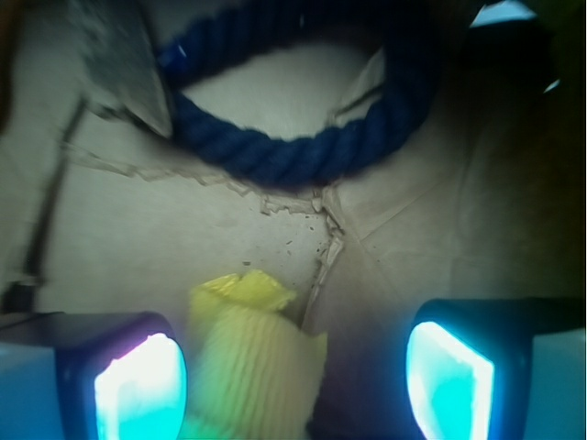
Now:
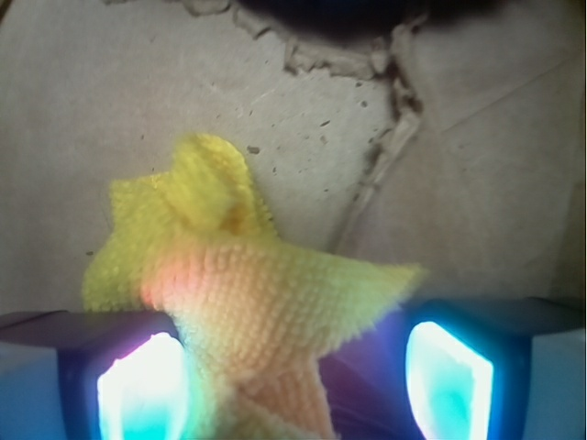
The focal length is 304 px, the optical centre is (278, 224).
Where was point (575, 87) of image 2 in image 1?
[450, 196]
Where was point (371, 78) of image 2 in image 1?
[314, 213]
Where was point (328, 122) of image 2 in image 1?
[291, 241]
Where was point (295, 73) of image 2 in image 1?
[268, 214]
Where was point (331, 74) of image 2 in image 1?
[290, 212]
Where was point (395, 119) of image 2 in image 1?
[330, 237]
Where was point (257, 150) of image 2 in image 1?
[248, 263]
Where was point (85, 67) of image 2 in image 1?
[136, 221]
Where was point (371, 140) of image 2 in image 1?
[318, 250]
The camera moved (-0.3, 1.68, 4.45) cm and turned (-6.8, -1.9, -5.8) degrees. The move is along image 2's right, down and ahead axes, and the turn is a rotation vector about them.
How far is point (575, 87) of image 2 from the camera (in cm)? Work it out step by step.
In image 1: (450, 196)
Lens distortion: too large to triangulate
Estimated depth ≈ 6.5 cm
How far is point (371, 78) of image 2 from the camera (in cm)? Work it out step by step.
In image 1: (314, 213)
Lens distortion: small
Corrected for the turn = (314, 213) rotated by (6.8, 1.9, 5.8) degrees = (327, 181)
Disparity in y = 181 - 78 = 103 px
Pixels from centre = 181 - 224 = -43 px
Depth = (focal length · move down - pixels from centre · move ahead) / disparity = (304 · 1.68 - (-43) · 4.45) / 103 = (510.72 - (-191.35)) / 103 = 702.07 / 103 = 6.8 cm
